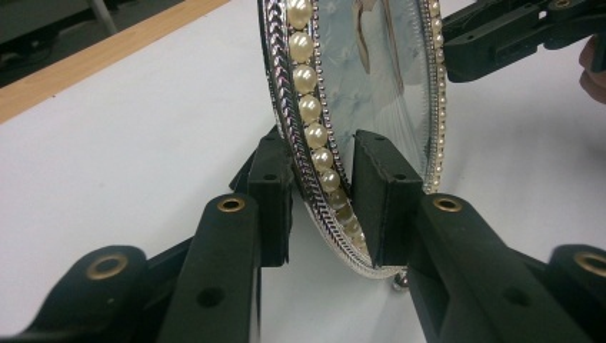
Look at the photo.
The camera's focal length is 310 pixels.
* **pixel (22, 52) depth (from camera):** 130.9 cm.
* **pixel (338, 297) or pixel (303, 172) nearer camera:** Pixel (303, 172).
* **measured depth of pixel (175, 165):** 22.5 cm.
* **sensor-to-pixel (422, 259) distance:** 7.7 cm.
